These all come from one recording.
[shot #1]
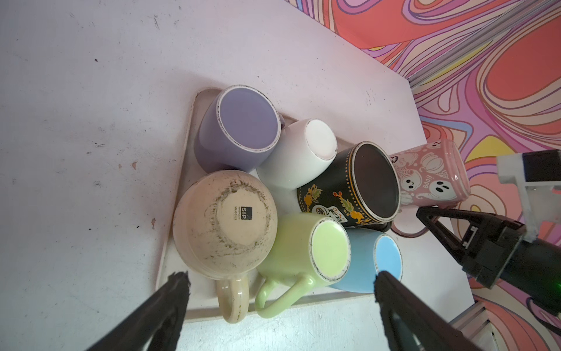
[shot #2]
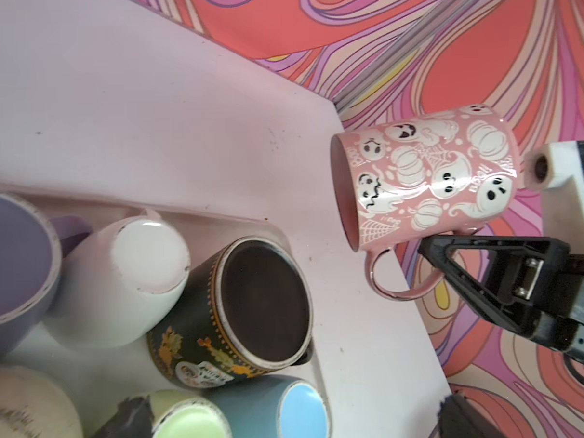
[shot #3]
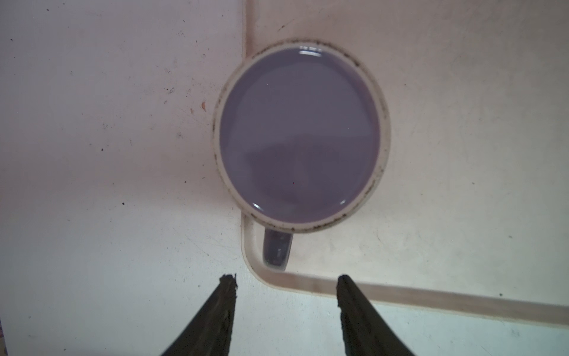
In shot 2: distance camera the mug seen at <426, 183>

Around 219 mm.

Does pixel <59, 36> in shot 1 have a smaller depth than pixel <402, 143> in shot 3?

No.

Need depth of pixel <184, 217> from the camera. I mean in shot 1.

Around 163 mm.

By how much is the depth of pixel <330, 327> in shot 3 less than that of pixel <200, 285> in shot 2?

60 mm.

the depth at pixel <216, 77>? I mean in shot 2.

Around 534 mm.

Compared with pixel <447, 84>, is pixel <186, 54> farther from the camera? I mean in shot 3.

Yes.

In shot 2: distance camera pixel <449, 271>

Around 245 mm.

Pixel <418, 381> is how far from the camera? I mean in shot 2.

Around 584 mm.

